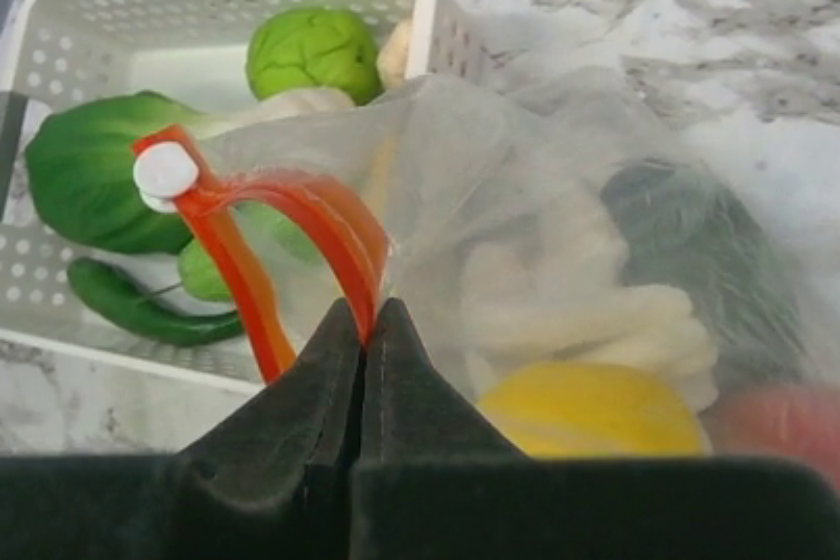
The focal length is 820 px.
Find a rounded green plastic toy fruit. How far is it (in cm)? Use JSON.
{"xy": [305, 48], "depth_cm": 41.3}
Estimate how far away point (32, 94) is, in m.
0.513
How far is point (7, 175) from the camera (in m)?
0.500
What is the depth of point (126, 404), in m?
0.511
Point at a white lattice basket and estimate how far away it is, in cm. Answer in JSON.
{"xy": [171, 34], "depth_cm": 52.9}
